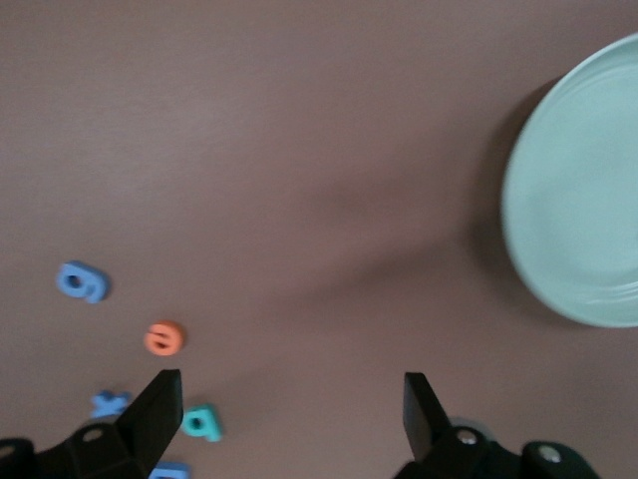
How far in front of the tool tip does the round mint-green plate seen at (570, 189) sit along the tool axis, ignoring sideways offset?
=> About 12 centimeters along the axis.
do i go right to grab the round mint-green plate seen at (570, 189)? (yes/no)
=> yes
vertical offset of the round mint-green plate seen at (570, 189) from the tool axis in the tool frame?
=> Move 8 centimeters up.
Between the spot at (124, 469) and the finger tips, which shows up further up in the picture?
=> The finger tips are further up in the picture.
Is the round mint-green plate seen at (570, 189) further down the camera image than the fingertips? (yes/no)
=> No.
